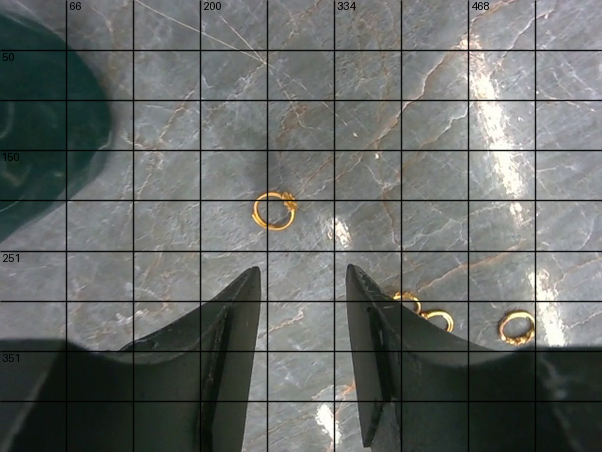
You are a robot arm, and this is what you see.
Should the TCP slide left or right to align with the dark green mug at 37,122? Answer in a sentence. For alignment with the dark green mug at 37,122, the direction of travel is left.
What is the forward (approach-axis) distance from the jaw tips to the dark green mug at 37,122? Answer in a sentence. The approach depth from the fingertips to the dark green mug at 37,122 is about 0.03 m.
